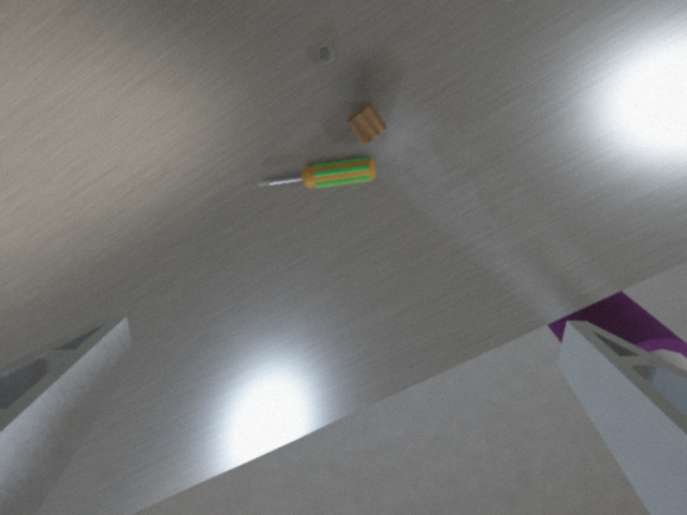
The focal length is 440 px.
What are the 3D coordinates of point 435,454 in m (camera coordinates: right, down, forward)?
(0.290, 0.622, 1.402)

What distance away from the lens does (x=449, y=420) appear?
1350mm

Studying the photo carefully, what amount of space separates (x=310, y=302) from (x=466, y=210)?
0.164 meters

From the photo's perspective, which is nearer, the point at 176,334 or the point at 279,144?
the point at 279,144

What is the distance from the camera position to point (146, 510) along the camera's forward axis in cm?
154.5

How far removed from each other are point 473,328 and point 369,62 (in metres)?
0.255

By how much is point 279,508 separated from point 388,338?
1361mm

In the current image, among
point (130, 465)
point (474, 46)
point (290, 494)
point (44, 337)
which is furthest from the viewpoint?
point (290, 494)

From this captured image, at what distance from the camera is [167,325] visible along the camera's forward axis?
435 mm

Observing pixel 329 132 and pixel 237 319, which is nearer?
pixel 329 132

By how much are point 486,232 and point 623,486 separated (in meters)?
1.494

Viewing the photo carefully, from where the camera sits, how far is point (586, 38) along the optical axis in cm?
32.9

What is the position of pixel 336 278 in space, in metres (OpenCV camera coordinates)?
(-0.006, 0.019, 0.409)

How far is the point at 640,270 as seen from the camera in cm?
39.5

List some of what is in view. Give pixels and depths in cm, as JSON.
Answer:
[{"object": "screwdriver", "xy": [333, 174], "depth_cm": 35.5}, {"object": "cube", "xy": [367, 123], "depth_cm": 33.6}]

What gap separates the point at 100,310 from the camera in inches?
16.98

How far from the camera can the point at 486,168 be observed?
36.7cm

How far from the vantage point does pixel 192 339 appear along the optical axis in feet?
1.442
